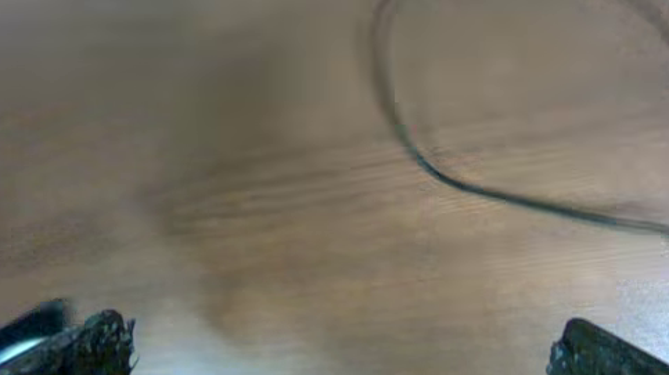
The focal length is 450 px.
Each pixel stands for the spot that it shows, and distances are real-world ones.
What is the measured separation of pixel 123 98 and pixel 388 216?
0.275 metres

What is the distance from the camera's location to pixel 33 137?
45.9 centimetres

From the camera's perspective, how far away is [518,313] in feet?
0.984

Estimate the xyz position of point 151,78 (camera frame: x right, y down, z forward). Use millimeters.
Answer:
(-168, -101, 414)

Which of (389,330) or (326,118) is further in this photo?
(326,118)

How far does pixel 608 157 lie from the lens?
28.5 centimetres

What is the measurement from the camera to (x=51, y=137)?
1.481 feet

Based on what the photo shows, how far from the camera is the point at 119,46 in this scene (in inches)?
16.87

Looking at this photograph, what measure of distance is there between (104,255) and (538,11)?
0.416 m

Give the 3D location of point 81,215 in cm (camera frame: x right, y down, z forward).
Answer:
(-24.1, 2.6, 43.3)

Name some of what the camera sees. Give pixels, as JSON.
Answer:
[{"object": "cable", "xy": [395, 119]}]

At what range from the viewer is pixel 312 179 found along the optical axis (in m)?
0.355

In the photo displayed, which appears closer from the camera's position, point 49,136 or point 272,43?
point 272,43

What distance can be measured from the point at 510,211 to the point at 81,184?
38.6 centimetres

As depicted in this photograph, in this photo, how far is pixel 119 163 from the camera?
42.1 cm

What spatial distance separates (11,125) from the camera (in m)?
0.472

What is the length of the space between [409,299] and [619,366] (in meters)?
0.256

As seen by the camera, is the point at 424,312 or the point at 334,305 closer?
the point at 424,312
